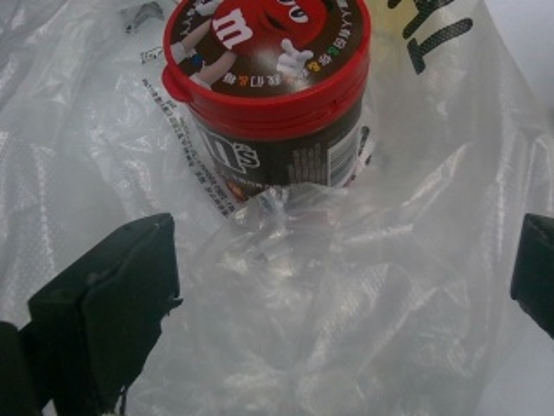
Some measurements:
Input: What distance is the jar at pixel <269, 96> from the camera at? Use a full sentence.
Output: By my estimate, the jar at pixel <269, 96> is 10.3 cm from the camera.
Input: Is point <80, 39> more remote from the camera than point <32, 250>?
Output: yep
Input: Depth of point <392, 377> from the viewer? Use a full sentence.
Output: The image puts point <392, 377> at a depth of 10.1 cm.
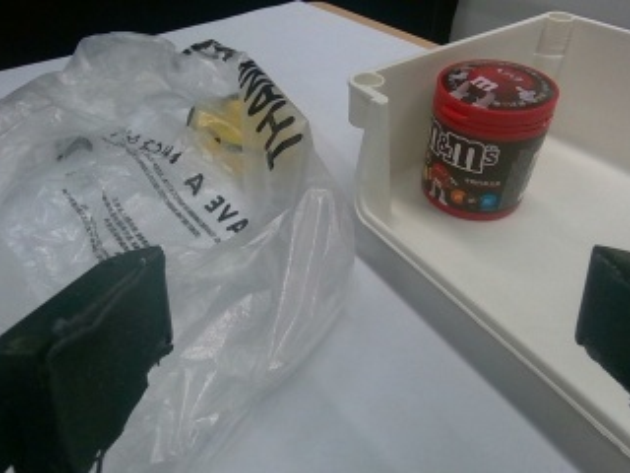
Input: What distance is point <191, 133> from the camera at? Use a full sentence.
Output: By my estimate, point <191, 133> is 31.9 cm from the camera.
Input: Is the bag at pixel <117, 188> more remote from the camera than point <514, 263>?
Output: yep
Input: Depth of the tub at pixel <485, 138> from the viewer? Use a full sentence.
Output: The image puts the tub at pixel <485, 138> at a depth of 21.7 cm.
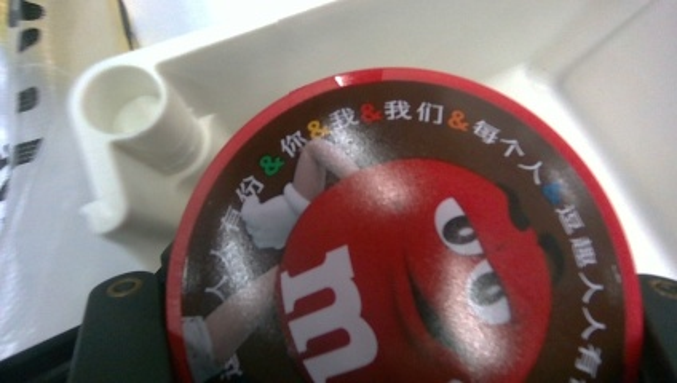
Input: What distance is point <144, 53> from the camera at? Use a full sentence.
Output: By my estimate, point <144, 53> is 7.5 cm from the camera.
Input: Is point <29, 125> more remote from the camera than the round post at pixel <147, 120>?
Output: yep
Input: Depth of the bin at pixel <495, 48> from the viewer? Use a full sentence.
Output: The image puts the bin at pixel <495, 48> at a depth of 14.1 cm.
